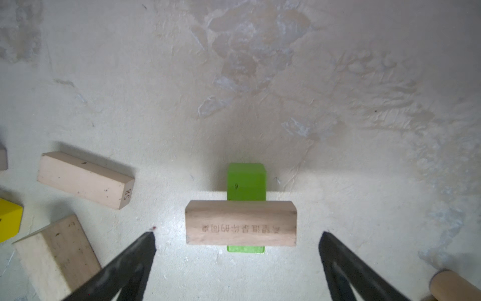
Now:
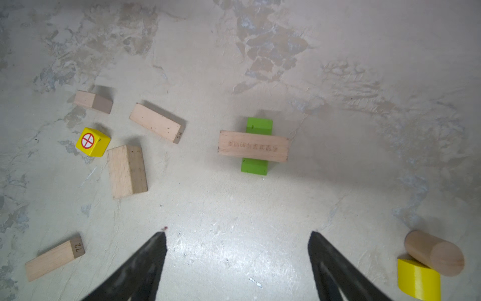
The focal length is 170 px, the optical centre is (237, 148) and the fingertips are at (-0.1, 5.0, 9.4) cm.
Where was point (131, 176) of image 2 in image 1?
[64, 275]
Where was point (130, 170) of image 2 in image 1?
[60, 266]
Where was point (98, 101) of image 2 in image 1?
out of view
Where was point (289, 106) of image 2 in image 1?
[286, 131]
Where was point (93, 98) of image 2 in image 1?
out of view
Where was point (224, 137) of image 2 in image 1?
[194, 219]
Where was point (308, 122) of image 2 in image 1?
[315, 152]
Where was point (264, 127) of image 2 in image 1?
[254, 186]
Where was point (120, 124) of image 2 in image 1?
[31, 183]
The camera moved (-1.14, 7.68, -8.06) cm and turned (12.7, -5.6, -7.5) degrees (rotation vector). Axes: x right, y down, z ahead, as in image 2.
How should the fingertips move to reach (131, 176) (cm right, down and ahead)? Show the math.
Same point in image 1: (64, 275)
Lens distortion: small
With the camera's turn undone = (64, 275) rotated by (-12.7, 5.6, 7.5) degrees = (48, 300)
Disparity in y = 300 - 176 = 124 px
Pixels from centre = 300 - 148 = 152 px
Depth = (focal length * move down - pixels from centre * move ahead) / disparity = (170 * 7.68 - 152 * (-8.06)) / 124 = (1305.6 - (-1225.12)) / 124 = 2530.72 / 124 = 20.4 cm
Right of the camera ≈ -12.8 cm
Down from the camera ≈ 3.2 cm
Offset = (right, down, depth) - fingertips = (-12.8, 3.2, 20.4) - (-0.1, 5.0, 9.4) = (-12.7, -1.8, 11.0) cm
Between the fingers? no
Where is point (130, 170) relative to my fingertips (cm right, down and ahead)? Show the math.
Same point in image 1: (60, 266)
Lens distortion: small
With the camera's turn undone = (60, 266) rotated by (-12.7, 5.6, 7.5) degrees = (48, 288)
Disparity in y = 288 - 170 = 118 px
Pixels from centre = 288 - 148 = 140 px
Depth = (focal length * move down - pixels from centre * move ahead) / disparity = (170 * 7.68 - 140 * (-8.06)) / 118 = (1305.6 - (-1128.4)) / 118 = 2434 / 118 = 20.6 cm
Right of the camera ≈ -13.0 cm
Down from the camera ≈ 2.5 cm
Offset = (right, down, depth) - fingertips = (-13.0, 2.5, 20.6) - (-0.1, 5.0, 9.4) = (-12.9, -2.5, 11.2) cm
Between the fingers? no
